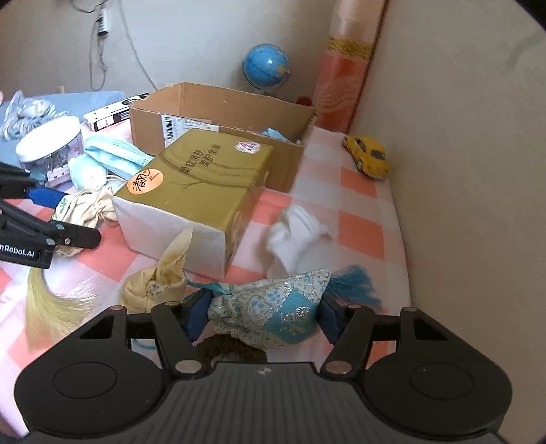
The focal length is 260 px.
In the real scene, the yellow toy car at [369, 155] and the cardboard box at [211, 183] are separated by 27 cm, point to point.
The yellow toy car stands 4 cm high.
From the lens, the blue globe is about 89 cm away.
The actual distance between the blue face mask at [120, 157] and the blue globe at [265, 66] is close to 91 cm.
